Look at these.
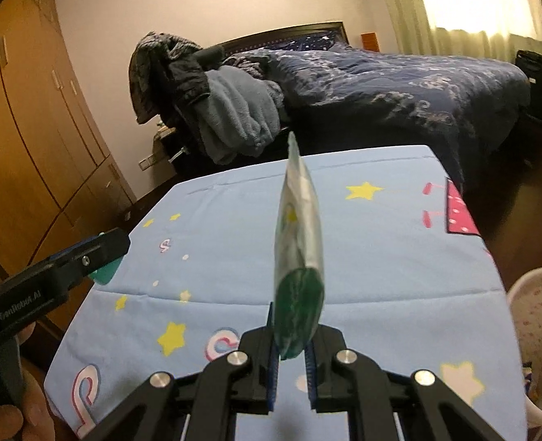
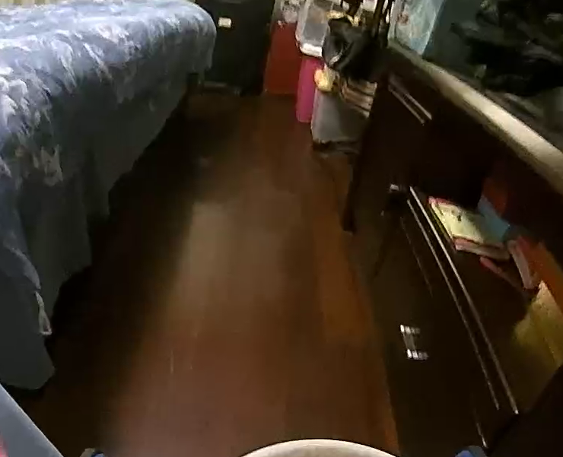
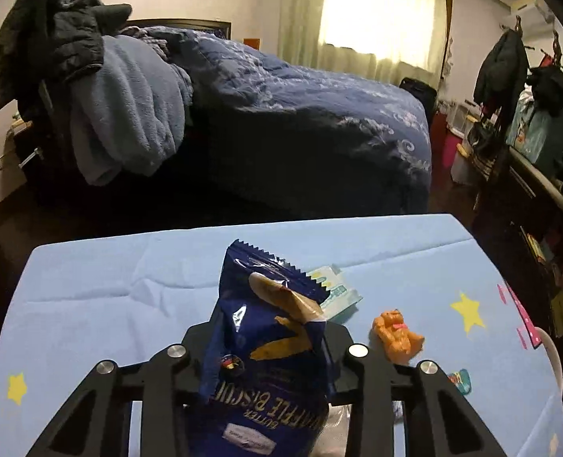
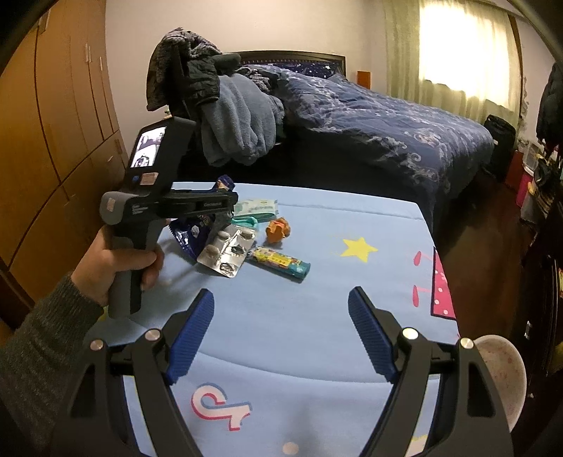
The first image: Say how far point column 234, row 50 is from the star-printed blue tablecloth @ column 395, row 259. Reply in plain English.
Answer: The estimated distance from the star-printed blue tablecloth @ column 395, row 259 to point column 234, row 50 is 242.0 cm.
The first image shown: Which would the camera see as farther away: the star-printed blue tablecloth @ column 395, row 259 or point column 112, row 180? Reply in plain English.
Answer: Of the star-printed blue tablecloth @ column 395, row 259 and point column 112, row 180, the more remote from the camera is point column 112, row 180.
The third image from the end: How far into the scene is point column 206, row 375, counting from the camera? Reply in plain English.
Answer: The depth of point column 206, row 375 is 88.2 cm.
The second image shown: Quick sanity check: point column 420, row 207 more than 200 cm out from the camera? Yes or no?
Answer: No
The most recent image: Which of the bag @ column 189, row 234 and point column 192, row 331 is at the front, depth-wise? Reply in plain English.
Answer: Between the bag @ column 189, row 234 and point column 192, row 331, the one more in the foreground is point column 192, row 331.
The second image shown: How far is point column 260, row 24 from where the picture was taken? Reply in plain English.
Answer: The camera's distance to point column 260, row 24 comes out to 254.6 cm.
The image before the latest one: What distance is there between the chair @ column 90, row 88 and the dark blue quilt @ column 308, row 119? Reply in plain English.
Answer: From the chair @ column 90, row 88 to the dark blue quilt @ column 308, row 119 it is 46.2 cm.
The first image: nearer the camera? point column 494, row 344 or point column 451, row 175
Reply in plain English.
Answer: From the camera's viewpoint, the closer of point column 494, row 344 and point column 451, row 175 is point column 494, row 344.
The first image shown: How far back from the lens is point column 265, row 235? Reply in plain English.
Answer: The camera is separated from point column 265, row 235 by 30.8 cm.
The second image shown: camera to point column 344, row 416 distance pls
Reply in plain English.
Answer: The camera's distance to point column 344, row 416 comes out to 85.2 cm.
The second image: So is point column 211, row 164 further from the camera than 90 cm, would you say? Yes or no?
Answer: Yes
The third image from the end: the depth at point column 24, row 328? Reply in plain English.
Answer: The z-distance from the camera to point column 24, row 328 is 54.8 cm.
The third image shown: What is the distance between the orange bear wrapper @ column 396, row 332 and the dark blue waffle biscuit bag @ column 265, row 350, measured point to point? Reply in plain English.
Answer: The vector from the orange bear wrapper @ column 396, row 332 to the dark blue waffle biscuit bag @ column 265, row 350 has a length of 10.5 cm.
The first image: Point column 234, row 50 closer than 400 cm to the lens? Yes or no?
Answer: Yes
